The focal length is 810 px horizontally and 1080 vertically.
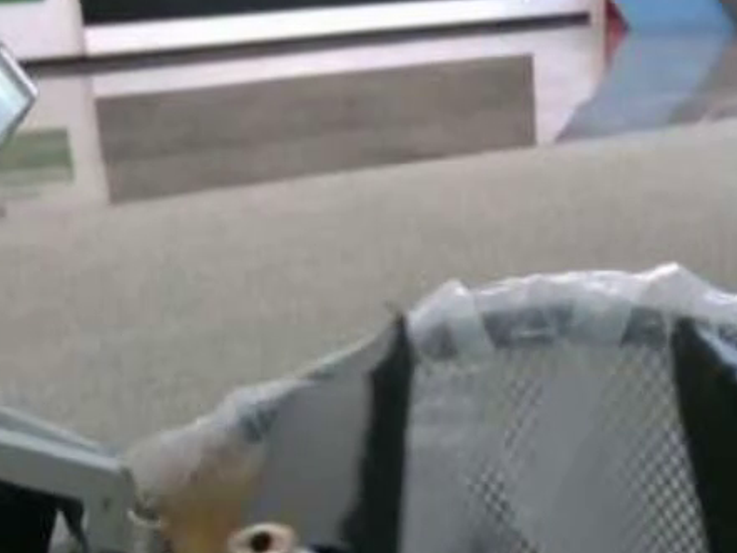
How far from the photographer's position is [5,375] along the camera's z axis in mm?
1383

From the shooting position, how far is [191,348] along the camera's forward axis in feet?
4.645

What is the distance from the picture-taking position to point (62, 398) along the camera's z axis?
1.291 metres

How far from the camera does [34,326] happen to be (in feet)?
5.188

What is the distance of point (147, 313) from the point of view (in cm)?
157.8
